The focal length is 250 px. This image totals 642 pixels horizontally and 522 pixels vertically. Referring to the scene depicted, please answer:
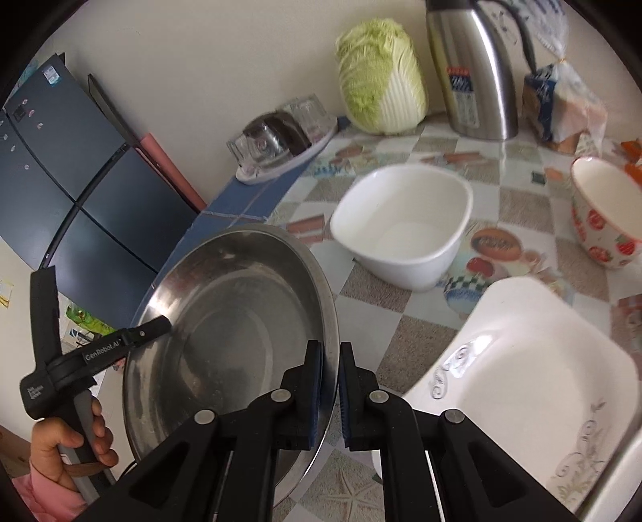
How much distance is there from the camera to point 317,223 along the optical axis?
310 millimetres

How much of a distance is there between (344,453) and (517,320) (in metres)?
0.16

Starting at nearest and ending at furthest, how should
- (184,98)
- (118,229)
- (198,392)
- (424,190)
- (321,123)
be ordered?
(198,392), (424,190), (321,123), (184,98), (118,229)

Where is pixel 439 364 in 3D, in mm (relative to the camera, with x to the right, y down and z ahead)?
(74, 53, 141)

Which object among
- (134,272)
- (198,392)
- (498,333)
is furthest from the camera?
(134,272)

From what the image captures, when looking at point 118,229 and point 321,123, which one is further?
point 118,229

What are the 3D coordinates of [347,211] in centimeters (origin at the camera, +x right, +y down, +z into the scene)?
(2.0, -6.3, 21.2)

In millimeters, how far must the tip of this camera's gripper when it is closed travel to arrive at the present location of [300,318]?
38

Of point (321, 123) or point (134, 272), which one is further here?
point (134, 272)

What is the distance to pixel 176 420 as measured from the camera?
0.16 meters

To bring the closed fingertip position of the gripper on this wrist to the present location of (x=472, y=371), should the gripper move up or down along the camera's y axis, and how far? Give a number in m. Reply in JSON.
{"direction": "down", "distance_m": 0.024}

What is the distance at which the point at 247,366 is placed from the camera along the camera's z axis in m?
0.17

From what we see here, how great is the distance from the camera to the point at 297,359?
0.15 meters

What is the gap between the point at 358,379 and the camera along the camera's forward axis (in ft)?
0.29

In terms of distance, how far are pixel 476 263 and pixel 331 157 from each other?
1.041ft

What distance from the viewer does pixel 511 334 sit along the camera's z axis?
0.14 m

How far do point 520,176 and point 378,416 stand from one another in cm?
31.2

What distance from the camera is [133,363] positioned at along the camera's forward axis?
0.18m

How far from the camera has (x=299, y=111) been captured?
443mm

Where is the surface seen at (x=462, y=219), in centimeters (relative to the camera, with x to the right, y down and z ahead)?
(9.5, -4.4, 14.8)

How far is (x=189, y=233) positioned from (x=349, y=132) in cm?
41.8

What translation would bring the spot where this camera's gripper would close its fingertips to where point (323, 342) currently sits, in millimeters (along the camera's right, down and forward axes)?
(-2, -7, -10)

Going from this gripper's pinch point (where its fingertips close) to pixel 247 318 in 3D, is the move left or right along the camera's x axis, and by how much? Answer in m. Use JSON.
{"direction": "left", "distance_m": 0.061}

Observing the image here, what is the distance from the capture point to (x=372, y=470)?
0.14 m

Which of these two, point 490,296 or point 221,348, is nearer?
point 490,296

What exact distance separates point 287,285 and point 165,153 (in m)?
1.46

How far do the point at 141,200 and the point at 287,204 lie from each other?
1.16 meters
